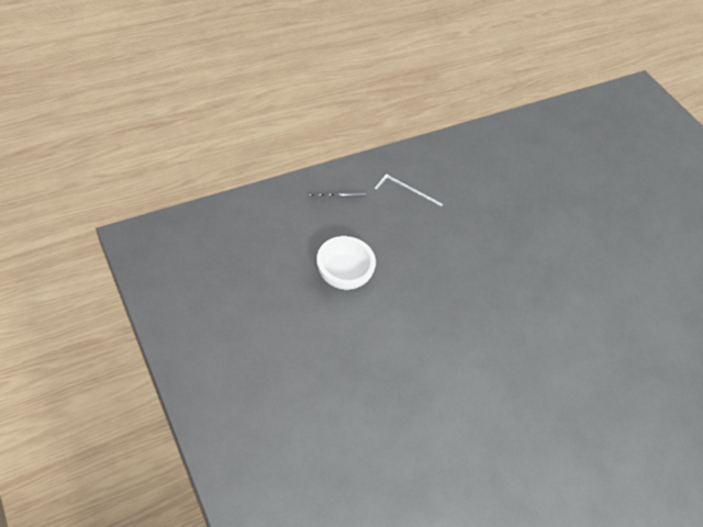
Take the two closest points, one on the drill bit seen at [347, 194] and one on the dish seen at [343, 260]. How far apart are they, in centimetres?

8

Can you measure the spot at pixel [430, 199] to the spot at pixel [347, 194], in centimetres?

10

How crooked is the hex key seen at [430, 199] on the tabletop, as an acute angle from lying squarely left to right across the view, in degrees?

31

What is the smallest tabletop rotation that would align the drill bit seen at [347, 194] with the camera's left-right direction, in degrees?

7

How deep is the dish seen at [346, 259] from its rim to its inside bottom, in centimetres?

2

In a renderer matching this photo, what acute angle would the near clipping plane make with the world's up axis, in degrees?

54

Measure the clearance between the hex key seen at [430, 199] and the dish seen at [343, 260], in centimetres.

10

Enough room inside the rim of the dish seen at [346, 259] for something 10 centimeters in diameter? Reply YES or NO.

NO.

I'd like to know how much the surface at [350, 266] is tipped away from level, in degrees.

0

